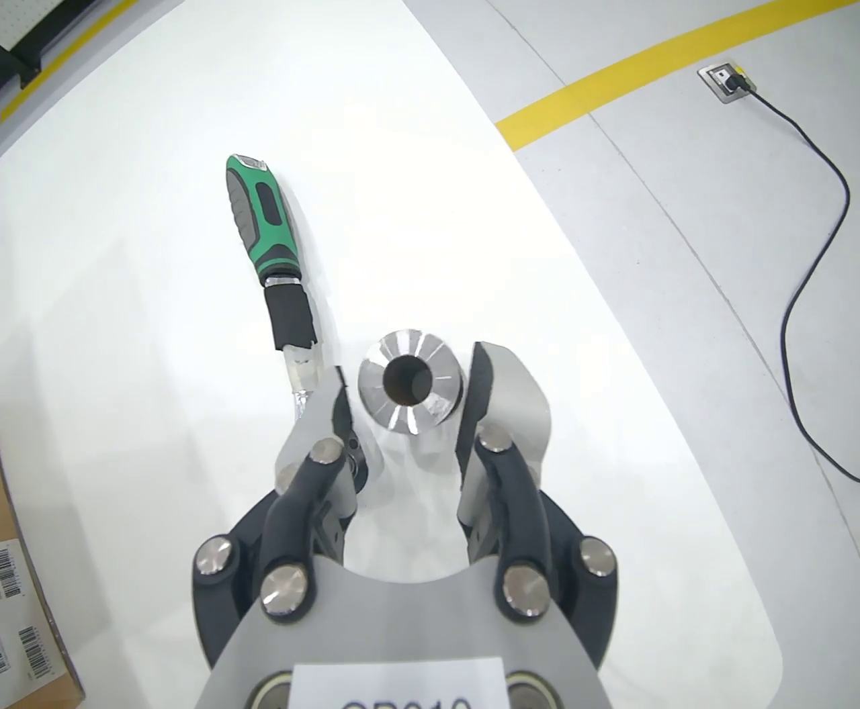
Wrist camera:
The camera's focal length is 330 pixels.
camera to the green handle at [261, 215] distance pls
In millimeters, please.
170mm
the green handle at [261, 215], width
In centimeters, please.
2.8cm
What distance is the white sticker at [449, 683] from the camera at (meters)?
0.052m
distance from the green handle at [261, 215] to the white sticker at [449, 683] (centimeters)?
19.5cm
